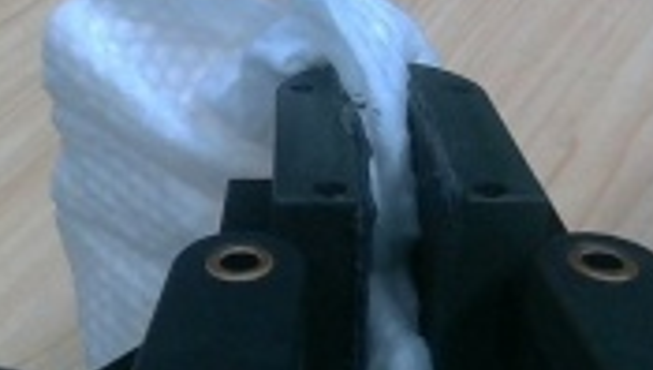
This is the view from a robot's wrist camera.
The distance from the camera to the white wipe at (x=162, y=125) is 126 mm.
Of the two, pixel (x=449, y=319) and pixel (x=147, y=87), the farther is pixel (x=147, y=87).
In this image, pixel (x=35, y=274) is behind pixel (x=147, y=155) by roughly 113 mm.
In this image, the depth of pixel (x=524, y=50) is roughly 303 mm.
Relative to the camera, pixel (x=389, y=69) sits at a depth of 101 mm.
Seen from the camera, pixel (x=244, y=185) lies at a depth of 92 mm.
